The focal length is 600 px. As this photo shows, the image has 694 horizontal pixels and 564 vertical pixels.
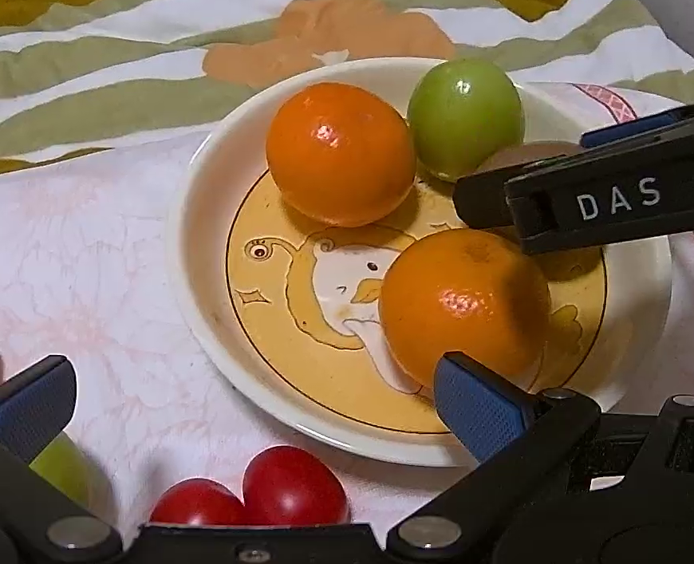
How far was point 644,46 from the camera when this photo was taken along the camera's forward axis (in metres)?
0.589

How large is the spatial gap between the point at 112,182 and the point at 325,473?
182 mm

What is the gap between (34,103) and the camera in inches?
23.07

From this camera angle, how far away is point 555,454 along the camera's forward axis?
86 mm

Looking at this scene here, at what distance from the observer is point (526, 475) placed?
0.264 ft

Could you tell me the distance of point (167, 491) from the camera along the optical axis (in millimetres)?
174

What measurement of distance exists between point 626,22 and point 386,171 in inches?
22.40

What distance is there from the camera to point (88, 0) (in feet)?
2.218

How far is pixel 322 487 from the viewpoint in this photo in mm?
175

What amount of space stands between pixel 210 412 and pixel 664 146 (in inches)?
6.74

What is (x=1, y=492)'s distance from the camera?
0.215 ft

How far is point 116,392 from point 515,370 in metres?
0.145

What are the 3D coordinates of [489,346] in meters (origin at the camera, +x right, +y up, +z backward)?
(0.045, -0.021, -0.185)

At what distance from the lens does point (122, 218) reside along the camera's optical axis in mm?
262

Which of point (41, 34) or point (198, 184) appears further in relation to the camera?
point (41, 34)

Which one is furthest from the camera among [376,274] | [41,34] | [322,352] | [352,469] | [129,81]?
[41,34]

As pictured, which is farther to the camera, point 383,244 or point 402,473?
point 383,244

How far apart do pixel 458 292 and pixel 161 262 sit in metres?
0.131

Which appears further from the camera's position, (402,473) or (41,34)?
(41,34)

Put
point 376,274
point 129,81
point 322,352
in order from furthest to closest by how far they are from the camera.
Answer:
point 129,81 > point 376,274 > point 322,352

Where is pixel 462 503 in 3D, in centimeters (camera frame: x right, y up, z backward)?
(1.6, -2.9, -7.4)

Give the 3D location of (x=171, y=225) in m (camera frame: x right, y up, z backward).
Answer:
(-0.065, 0.021, -0.216)

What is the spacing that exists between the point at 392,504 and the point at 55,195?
21.4 cm
